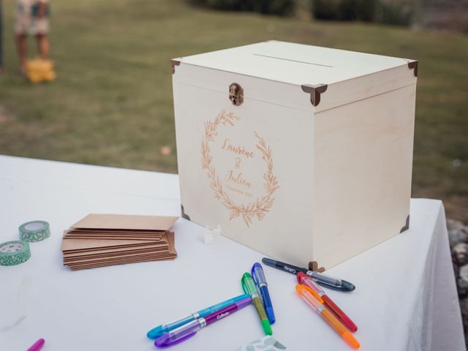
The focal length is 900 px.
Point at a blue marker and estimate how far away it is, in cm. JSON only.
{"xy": [191, 317], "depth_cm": 116.2}
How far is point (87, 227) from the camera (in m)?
1.321
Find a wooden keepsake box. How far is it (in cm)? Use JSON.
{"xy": [297, 146], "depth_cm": 122.5}
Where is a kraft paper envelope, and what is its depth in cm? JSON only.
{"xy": [125, 222], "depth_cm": 133.8}
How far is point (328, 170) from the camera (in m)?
1.232
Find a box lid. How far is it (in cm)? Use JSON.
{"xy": [313, 69], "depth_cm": 127.9}
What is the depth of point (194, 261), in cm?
131.1
